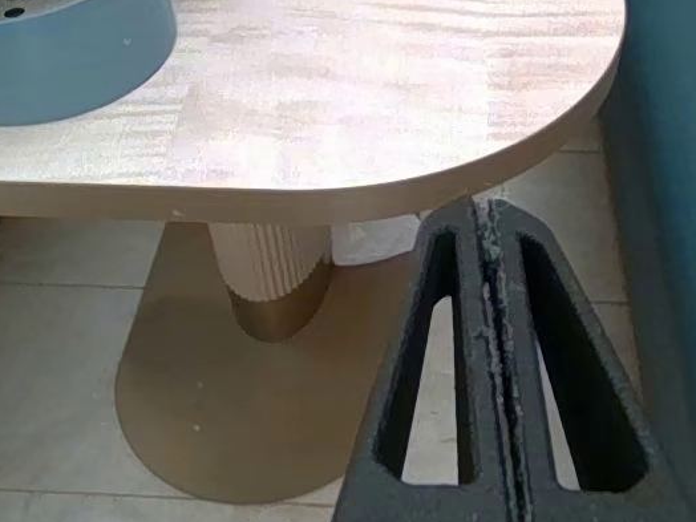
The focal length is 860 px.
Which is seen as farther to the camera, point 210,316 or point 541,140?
point 210,316

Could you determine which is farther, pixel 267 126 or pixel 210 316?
pixel 210 316

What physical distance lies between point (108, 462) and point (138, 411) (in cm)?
7.9

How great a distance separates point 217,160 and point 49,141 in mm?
73

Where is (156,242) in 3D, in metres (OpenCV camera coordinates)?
(-0.291, -0.028, 1.334)

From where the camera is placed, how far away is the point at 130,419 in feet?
3.716

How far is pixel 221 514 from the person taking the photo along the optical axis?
3.397 ft

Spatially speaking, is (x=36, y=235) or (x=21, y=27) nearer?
(x=21, y=27)

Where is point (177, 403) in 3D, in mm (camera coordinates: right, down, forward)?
(-222, 187, 1141)

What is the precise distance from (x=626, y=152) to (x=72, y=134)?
2.356 feet

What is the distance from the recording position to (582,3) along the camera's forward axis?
406 millimetres

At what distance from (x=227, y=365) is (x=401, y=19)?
2.715ft

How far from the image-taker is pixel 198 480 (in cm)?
106.9

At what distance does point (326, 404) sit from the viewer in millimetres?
1121

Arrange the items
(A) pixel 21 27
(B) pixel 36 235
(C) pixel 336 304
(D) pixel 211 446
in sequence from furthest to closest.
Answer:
(B) pixel 36 235
(C) pixel 336 304
(D) pixel 211 446
(A) pixel 21 27

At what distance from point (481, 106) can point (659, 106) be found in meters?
0.547

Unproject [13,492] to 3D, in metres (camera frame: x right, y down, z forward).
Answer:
(-0.407, 0.283, 1.073)

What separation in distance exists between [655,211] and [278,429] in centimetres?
55.2

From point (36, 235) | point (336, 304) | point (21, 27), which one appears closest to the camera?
point (21, 27)

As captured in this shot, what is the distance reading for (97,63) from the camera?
368 mm

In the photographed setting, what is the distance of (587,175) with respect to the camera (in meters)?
1.369

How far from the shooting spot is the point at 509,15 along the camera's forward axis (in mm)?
405

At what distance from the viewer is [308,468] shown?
3.490 feet
